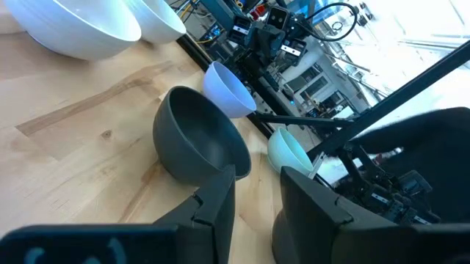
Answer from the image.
sideways and up-down fingertip shift to the white bowl near (85, 28) (metres; positive means right and down) = [-0.175, -0.076]
